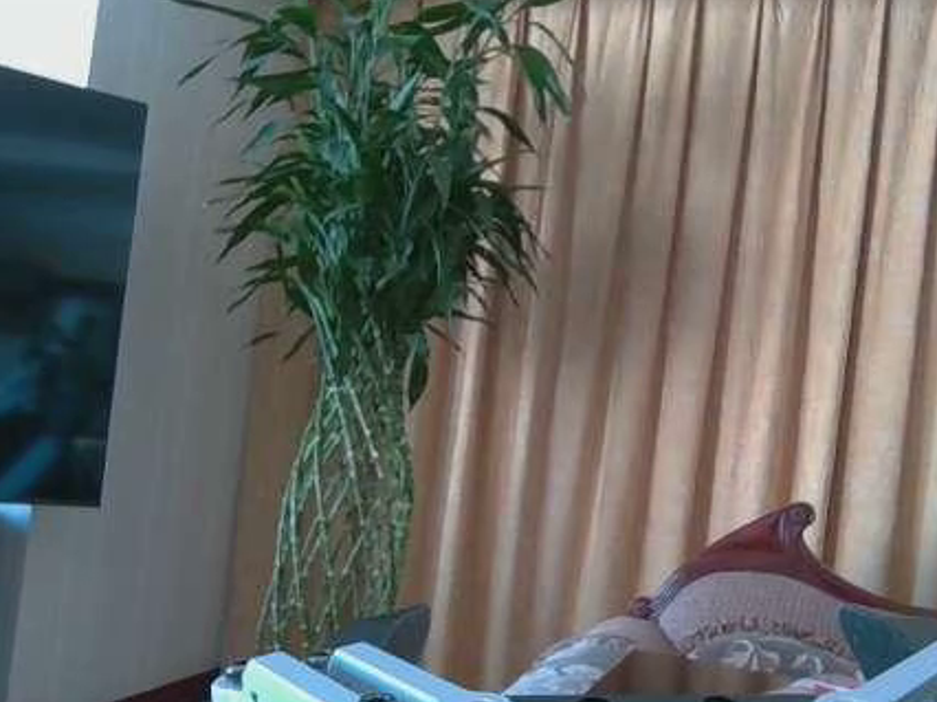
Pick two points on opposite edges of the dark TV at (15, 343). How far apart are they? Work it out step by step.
Actual span ≈ 92.7 cm
Edge pixels: (15, 71), (15, 500)
Span in pixels = 500 - 71 = 429 px
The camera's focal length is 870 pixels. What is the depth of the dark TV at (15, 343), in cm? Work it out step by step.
Distance from the camera = focal length * actual span / span in pixels = 870 * 92.7 / 429 = 188.0 cm
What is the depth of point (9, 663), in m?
2.095
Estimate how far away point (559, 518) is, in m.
2.577
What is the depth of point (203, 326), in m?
2.581
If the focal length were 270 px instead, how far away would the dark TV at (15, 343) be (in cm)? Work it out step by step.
Distance from the camera = focal length * actual span / span in pixels = 270 * 92.7 / 429 = 58.3 cm
